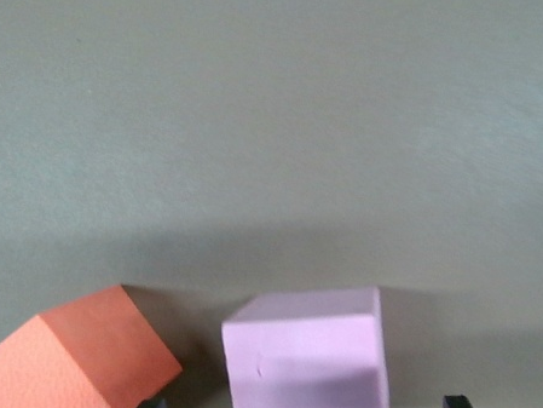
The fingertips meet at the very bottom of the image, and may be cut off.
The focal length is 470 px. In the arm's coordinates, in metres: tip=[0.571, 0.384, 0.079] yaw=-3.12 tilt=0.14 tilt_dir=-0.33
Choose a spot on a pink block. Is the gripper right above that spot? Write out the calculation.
Pink block: at (307, 383)
Spot straight below the gripper: (319, 376)
Gap right in the picture: about -0.005 m
Gap up in the picture: about -0.003 m
Picture right, in the arm's axes = (cos(yaw), sin(yaw)) = (cos(-3.12), sin(-3.12)) = (-1.000, -0.022)
Picture up, in the arm's axes = (-sin(yaw), cos(yaw)) = (0.022, -1.000)
Move = gap right * picture right + gap up * picture up = -0.005 * (-1.000, -0.022) + (-0.003) * (0.022, -1.000) = (0.005, 0.003) m
New position = tip + move = (0.571, 0.384) + (0.005, 0.003) = (0.576, 0.387) m
Distance to move = sqrt(0.005^2 + 0.003^2) = 0.006 m
Lined up (within 0.02 m)? 0.006 < 0.02, so yes
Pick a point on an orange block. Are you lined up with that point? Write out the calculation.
Orange block: at (64, 390)
Spot straight below the gripper: (319, 376)
Gap right in the picture: about -0.108 m
Gap up in the picture: about -0.008 m
Picture right, in the arm's axes = (cos(yaw), sin(yaw)) = (cos(-3.12), sin(-3.12)) = (-1.000, -0.022)
Picture up, in the arm's axes = (-sin(yaw), cos(yaw)) = (0.022, -1.000)
Move = gap right * picture right + gap up * picture up = -0.108 * (-1.000, -0.022) + (-0.008) * (0.022, -1.000) = (0.108, 0.010) m
New position = tip + move = (0.571, 0.384) + (0.108, 0.010) = (0.679, 0.394) m
Distance to move = sqrt(0.108^2 + 0.010^2) = 0.108 m
Lined up (within 0.02 m)? 0.108 >= 0.02, so no
